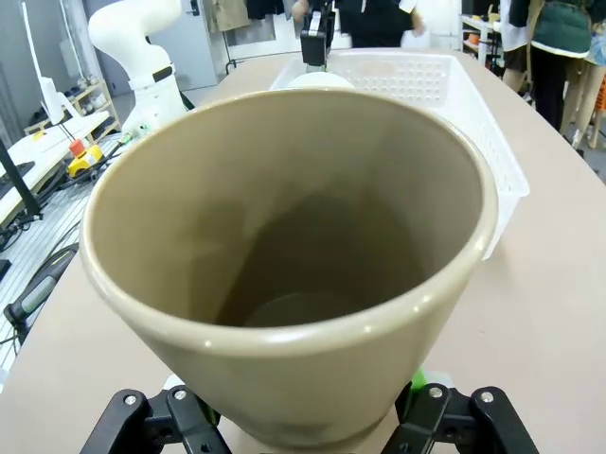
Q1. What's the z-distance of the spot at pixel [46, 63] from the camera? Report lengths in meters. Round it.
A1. It's about 2.2 meters away.

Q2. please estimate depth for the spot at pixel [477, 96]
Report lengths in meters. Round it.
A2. Somewhere near 0.3 meters.

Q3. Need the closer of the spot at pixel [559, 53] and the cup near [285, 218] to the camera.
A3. The cup near [285, 218] is closer to the camera.

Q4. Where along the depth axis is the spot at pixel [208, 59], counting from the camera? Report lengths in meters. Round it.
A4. I'd estimate 3.3 meters.

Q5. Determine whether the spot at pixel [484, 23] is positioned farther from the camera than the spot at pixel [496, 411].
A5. yes

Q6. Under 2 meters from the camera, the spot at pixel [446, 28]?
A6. no

